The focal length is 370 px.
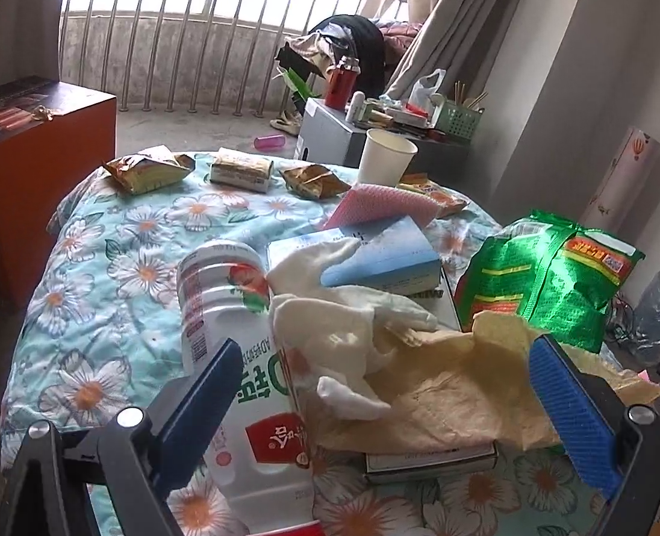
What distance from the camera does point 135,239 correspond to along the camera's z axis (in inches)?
12.19

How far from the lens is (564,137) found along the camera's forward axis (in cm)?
133.7

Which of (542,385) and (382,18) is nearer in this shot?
(542,385)

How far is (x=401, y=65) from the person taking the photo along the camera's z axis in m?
1.404

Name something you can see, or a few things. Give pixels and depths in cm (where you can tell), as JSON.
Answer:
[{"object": "bottle", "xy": [247, 370]}, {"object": "bed", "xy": [102, 243], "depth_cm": 29.0}]

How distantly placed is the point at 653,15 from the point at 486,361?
2.021 m

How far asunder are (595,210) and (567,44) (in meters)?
0.736

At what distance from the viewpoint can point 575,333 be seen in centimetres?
20.1

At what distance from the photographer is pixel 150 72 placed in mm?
1782

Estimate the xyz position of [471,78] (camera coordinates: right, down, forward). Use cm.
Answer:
(60.1, -83.1, 137.9)

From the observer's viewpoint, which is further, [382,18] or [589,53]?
[382,18]

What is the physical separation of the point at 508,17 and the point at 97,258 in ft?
5.378

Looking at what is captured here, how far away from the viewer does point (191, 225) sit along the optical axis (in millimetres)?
343

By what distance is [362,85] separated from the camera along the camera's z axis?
1.425 meters

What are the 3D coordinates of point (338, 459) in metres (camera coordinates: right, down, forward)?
(0.001, 0.121, 0.212)

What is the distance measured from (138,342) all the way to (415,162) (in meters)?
1.171

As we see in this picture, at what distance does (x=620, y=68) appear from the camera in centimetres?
117.8

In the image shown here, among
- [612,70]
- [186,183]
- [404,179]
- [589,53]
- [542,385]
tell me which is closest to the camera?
[542,385]
